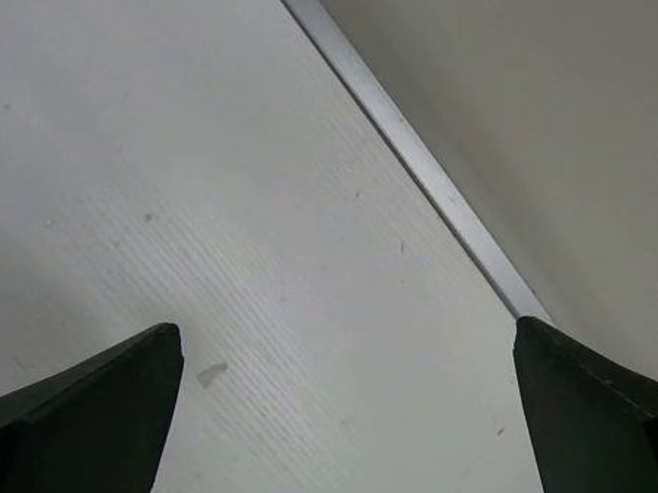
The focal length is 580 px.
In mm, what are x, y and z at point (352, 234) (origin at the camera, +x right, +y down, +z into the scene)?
(15, -8, 367)

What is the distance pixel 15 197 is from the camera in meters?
0.300

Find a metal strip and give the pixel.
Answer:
[409,146]

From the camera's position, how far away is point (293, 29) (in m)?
0.364

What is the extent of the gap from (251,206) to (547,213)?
0.192 m

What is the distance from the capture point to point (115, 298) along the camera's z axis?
0.313 m

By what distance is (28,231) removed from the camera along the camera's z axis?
11.85 inches

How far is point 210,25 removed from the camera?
0.344 metres

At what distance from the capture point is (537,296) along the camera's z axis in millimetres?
433

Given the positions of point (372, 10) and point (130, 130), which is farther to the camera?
point (372, 10)

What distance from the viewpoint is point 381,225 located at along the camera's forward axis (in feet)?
1.233

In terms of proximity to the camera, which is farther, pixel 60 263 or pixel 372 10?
pixel 372 10

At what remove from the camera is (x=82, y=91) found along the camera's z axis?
1.036ft

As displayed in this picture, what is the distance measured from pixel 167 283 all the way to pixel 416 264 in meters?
0.159

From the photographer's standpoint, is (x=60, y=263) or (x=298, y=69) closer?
(x=60, y=263)

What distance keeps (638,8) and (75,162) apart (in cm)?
28.1

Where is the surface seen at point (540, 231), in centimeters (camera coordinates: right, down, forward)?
(14.7, -1.1, 39.2)

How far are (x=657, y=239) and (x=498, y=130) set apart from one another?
0.374ft
